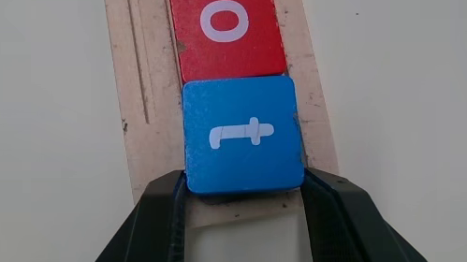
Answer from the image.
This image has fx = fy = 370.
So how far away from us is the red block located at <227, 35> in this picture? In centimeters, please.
about 10.8 cm
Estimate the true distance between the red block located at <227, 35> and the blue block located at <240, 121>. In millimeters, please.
about 31 mm
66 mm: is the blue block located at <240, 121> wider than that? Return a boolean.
false
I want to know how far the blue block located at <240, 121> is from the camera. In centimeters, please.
about 9.3 cm
